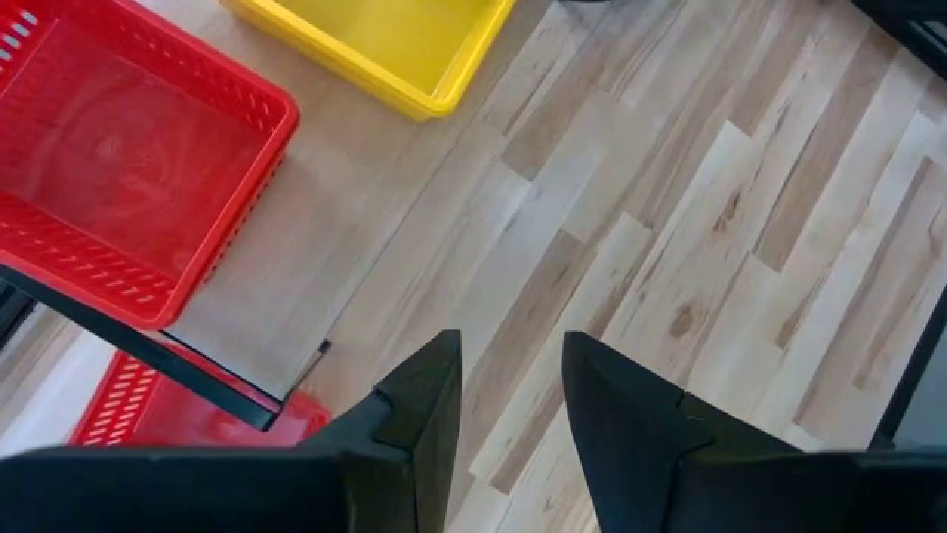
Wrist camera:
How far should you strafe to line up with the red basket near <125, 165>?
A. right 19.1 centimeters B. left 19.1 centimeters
B
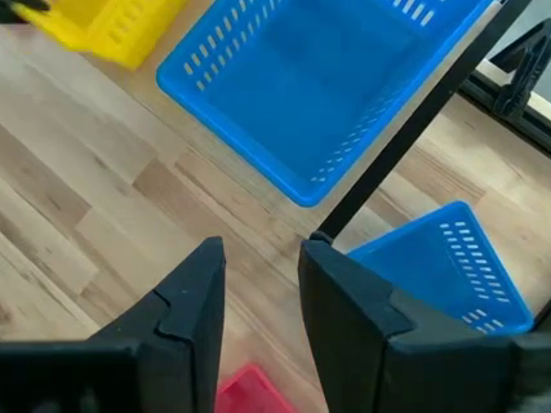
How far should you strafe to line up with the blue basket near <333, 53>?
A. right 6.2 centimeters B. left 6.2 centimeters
A
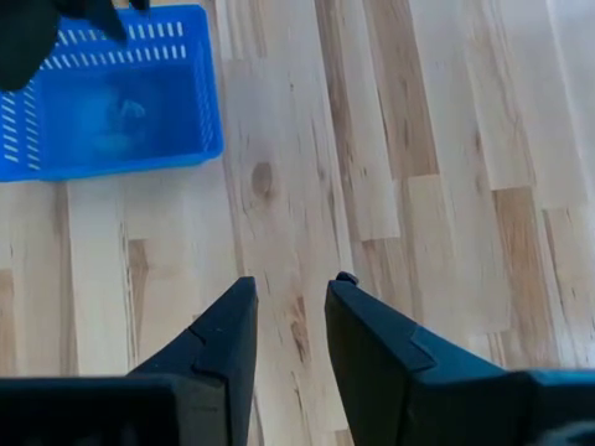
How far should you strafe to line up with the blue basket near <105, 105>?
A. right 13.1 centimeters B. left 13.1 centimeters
B
